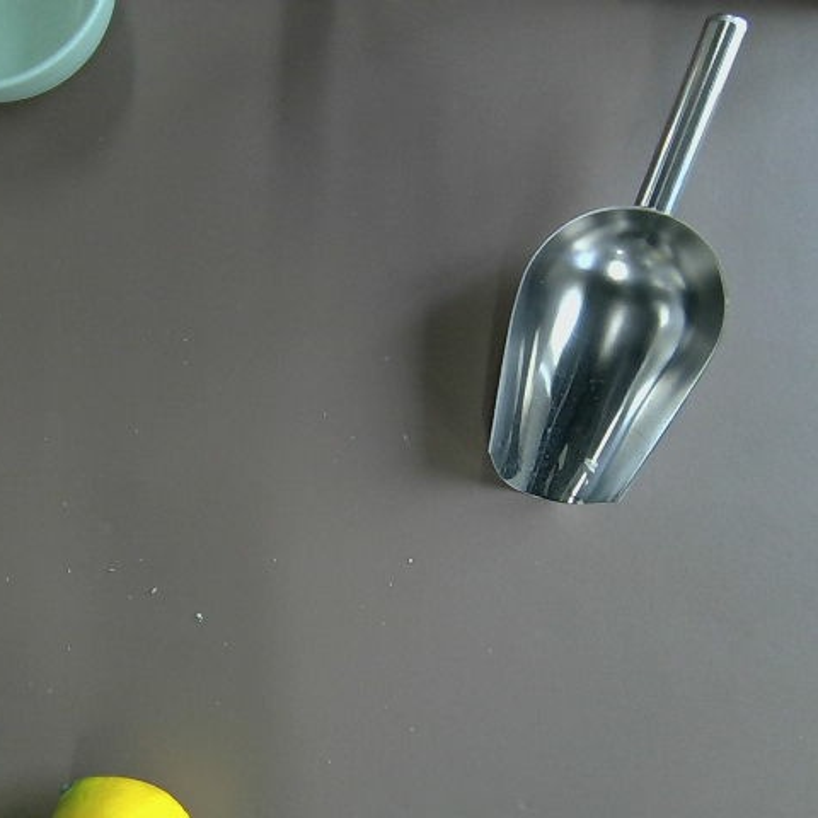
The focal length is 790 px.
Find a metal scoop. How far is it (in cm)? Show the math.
Pixel: (616, 322)
Edge pixels: (558, 230), (722, 284)
Size in the image = sqrt((722 - 558)**2 + (284 - 230)**2) = 173 px
Physical size ~ 7.8 cm
Depth = focal length * physical size / size in the image = 790 * 7.8 / 173 = 35.6 cm
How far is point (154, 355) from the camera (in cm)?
41.2
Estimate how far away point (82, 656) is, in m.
0.408
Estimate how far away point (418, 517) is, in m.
0.406
